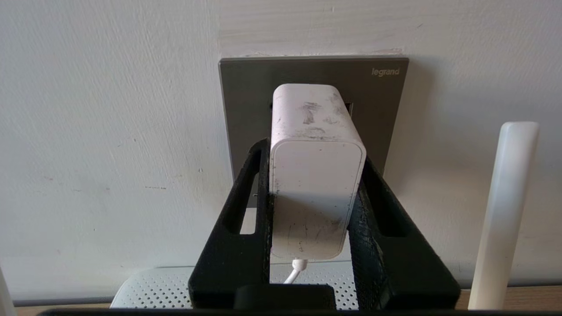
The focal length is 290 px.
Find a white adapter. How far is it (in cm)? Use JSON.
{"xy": [318, 152], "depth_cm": 8.9}
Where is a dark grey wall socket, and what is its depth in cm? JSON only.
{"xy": [365, 77], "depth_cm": 14.5}
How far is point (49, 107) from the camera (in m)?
0.157
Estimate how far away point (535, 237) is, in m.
0.243
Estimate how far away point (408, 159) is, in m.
0.191
